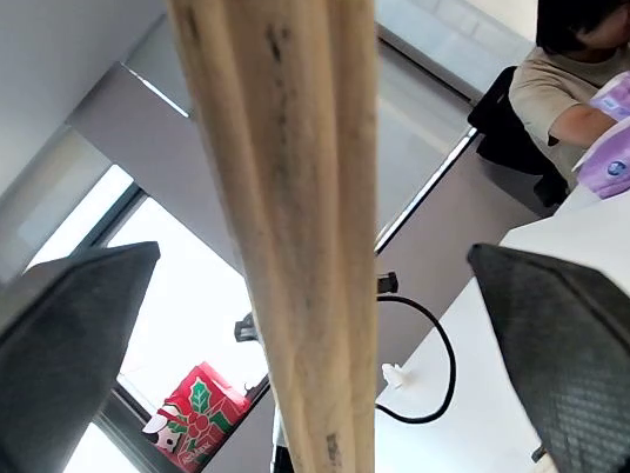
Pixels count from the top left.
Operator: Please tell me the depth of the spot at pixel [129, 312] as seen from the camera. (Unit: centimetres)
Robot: Around 7.8 centimetres.
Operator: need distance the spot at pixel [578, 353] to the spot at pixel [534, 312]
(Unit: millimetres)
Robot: Around 12 millimetres.
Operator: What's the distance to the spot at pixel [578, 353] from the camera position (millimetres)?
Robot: Around 62 millimetres.
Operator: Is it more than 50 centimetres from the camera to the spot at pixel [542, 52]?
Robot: Yes.
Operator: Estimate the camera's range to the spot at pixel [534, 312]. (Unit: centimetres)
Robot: Around 7.3 centimetres.
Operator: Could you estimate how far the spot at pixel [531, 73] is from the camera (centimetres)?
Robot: Around 97.6 centimetres.
